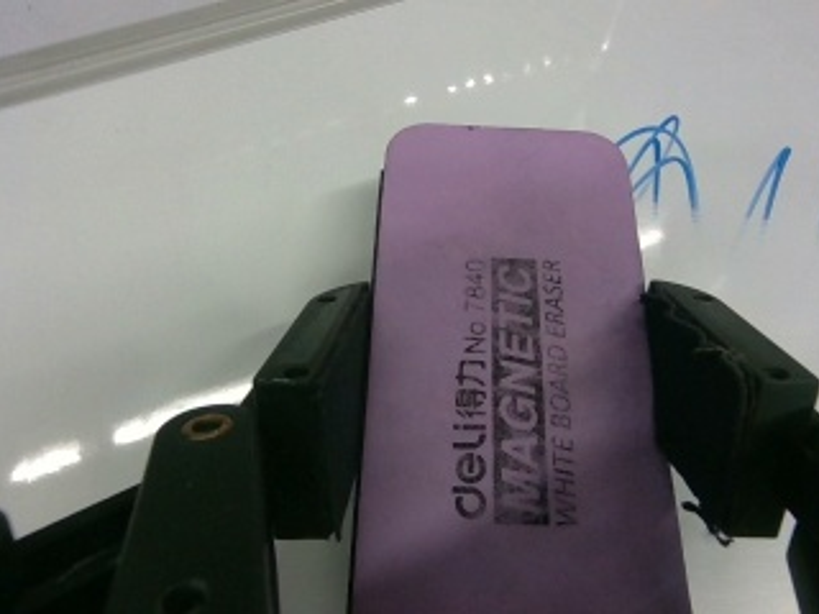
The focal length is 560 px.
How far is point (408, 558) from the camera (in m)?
0.07
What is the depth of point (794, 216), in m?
0.14
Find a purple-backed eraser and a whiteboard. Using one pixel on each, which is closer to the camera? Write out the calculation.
Purple-backed eraser: pixel (518, 520), depth ≈ 7.6 cm
Whiteboard: pixel (144, 205), depth ≈ 13.5 cm
Compare the depths: 7.6 < 13.5
Closer to the camera: purple-backed eraser
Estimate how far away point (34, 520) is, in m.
0.11
